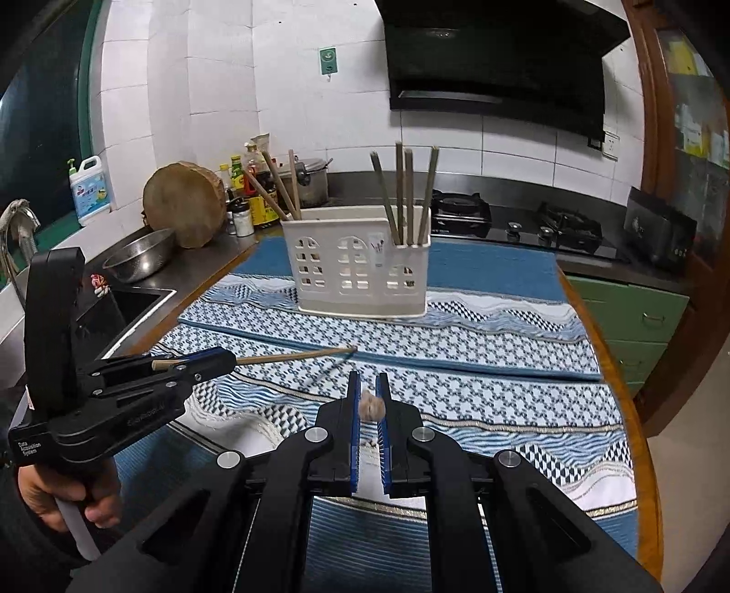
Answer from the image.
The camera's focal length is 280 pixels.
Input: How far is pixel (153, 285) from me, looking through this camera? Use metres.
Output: 0.614 m
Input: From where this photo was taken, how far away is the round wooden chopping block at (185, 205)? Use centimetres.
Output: 72.2 cm
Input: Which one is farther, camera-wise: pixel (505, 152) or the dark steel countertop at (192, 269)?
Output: pixel (505, 152)
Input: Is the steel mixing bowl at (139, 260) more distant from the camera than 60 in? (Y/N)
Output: N
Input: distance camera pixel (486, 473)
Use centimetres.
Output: 6.3 cm
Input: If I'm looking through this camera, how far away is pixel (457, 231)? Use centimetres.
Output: 79.4 cm
